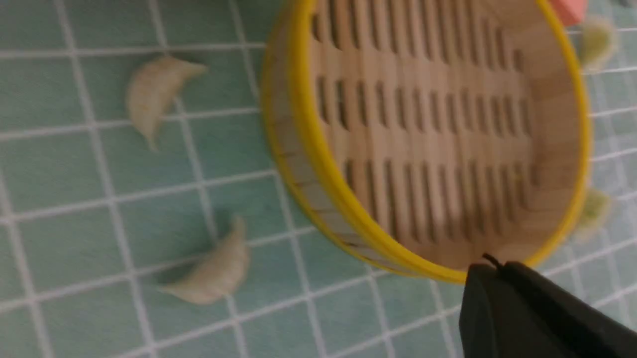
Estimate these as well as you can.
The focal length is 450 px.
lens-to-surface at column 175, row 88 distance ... 26.9 cm.
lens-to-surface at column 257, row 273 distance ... 27.8 cm.
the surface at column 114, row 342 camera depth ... 24.1 cm.
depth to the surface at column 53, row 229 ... 23.5 cm.
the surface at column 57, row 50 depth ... 24.3 cm.
